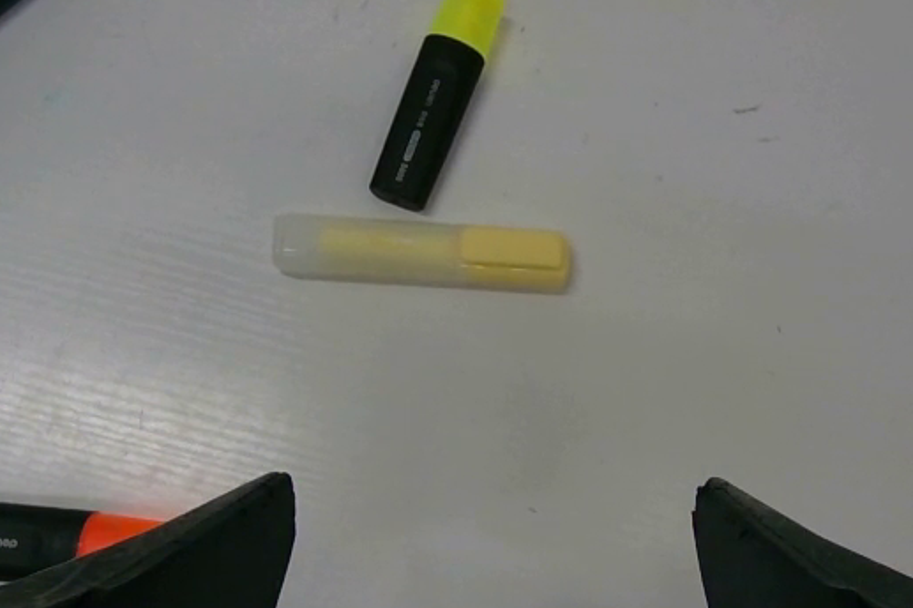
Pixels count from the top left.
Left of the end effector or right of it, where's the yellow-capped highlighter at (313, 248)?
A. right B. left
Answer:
B
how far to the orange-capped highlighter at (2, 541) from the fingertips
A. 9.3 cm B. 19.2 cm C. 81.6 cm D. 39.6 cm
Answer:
B
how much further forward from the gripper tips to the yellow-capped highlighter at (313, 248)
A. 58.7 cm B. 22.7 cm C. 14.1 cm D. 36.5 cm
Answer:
C
